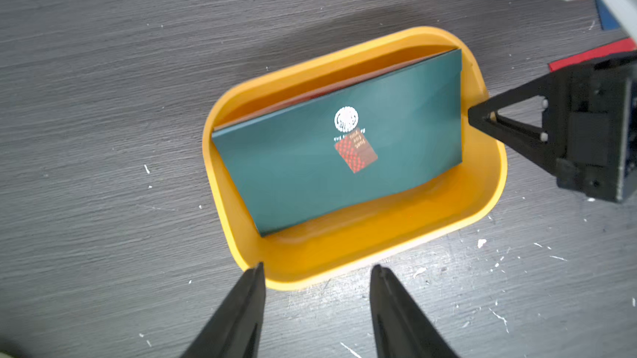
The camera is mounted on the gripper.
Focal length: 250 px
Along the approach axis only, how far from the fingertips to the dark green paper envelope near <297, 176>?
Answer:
About 12 cm.
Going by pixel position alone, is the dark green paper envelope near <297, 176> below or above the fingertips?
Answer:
Above.
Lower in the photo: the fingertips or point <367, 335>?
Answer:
Point <367, 335>.
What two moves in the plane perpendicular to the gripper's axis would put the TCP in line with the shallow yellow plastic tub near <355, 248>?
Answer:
Right 4 cm / down 9 cm.
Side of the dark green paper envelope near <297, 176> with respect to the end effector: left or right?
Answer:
Left.
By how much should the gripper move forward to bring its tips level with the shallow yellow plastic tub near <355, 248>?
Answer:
About 9 cm.
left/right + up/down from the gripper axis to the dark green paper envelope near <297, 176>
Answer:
Left 1 cm / down 3 cm.
